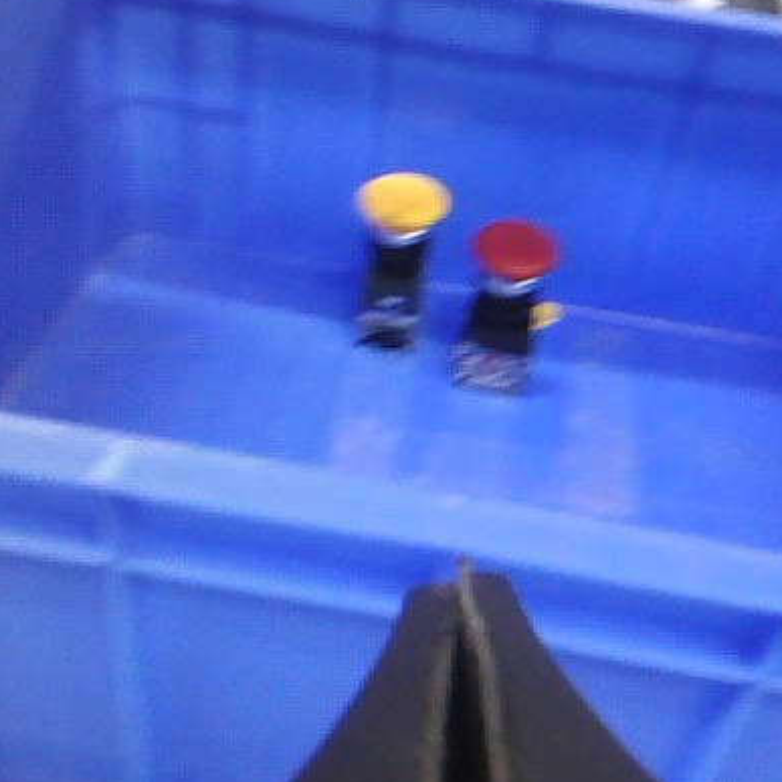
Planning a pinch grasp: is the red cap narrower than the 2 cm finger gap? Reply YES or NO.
NO
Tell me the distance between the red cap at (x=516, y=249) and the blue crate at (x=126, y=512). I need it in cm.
The direct distance between the red cap at (x=516, y=249) and the blue crate at (x=126, y=512) works out to 26.2 cm.
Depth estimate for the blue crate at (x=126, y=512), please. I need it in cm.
Measured from the camera, the blue crate at (x=126, y=512) is 20.1 cm away.
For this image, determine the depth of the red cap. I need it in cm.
The distance between the camera and the red cap comes out to 43.0 cm.
